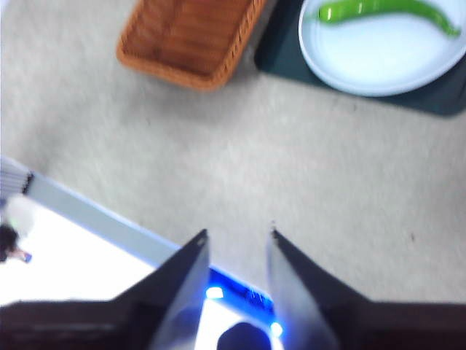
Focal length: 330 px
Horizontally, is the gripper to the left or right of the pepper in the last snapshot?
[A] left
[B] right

A

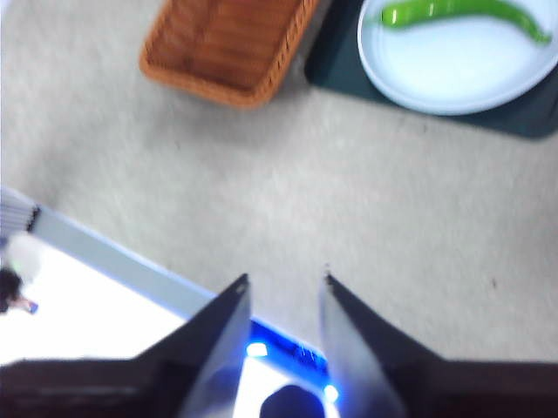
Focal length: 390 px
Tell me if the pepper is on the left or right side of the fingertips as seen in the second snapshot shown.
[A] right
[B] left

A

